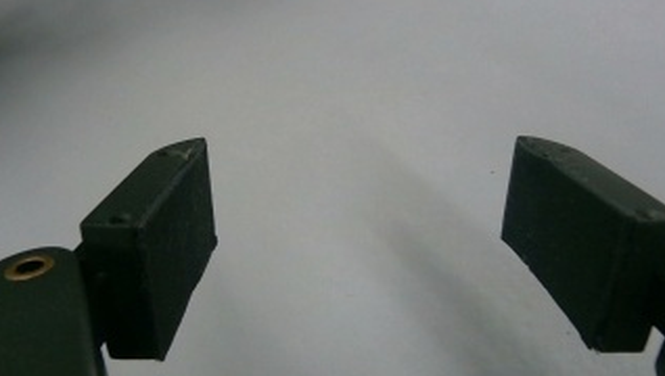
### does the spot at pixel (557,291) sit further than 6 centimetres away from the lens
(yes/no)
Yes

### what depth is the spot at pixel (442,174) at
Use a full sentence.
The estimated depth of the spot at pixel (442,174) from the camera is 17.1 centimetres.

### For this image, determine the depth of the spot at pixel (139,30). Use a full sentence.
From the lens, the spot at pixel (139,30) is about 27.7 centimetres away.

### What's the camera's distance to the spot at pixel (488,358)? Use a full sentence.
The estimated depth of the spot at pixel (488,358) from the camera is 13.6 centimetres.

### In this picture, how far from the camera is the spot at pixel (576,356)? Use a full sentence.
The distance between the lens and the spot at pixel (576,356) is 13.0 centimetres.

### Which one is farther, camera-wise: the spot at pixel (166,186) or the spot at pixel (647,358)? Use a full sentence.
Depth comparison of the spot at pixel (166,186) and the spot at pixel (647,358): the farther is the spot at pixel (647,358).

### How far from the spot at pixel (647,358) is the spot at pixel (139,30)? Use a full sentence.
Measured in 3D, the distance from the spot at pixel (139,30) to the spot at pixel (647,358) is 29.3 centimetres.

